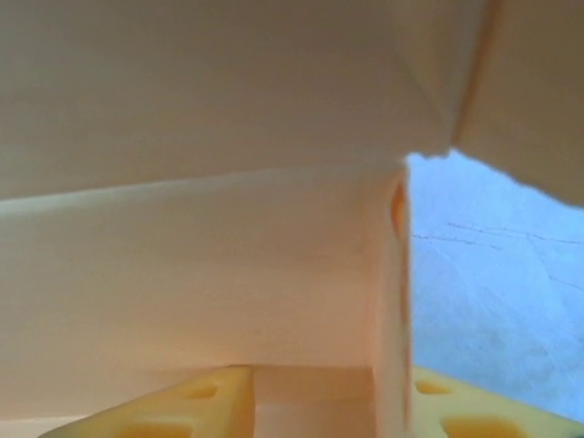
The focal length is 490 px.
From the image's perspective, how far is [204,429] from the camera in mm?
68

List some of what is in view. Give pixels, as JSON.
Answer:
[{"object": "box", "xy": [163, 94]}]

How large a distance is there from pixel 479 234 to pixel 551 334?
42 mm

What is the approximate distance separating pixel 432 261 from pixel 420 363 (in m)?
0.04

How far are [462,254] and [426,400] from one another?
11.1cm

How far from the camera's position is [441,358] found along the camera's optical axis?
159mm

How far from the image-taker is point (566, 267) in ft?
0.55

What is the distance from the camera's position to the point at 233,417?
0.08 m

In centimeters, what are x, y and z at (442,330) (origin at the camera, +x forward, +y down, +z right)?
(16.3, 3.8, 5.1)

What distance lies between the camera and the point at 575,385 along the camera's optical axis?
14.9cm

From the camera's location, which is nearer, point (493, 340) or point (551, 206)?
point (493, 340)

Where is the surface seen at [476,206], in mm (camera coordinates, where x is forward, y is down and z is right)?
(186, -5, 72)

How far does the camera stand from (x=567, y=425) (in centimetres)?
6.6

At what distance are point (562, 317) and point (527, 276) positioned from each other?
0.056ft

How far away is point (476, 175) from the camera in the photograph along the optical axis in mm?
193

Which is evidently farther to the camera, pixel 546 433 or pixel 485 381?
pixel 485 381

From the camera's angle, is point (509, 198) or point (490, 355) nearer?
point (490, 355)

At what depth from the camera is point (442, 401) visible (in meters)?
0.07
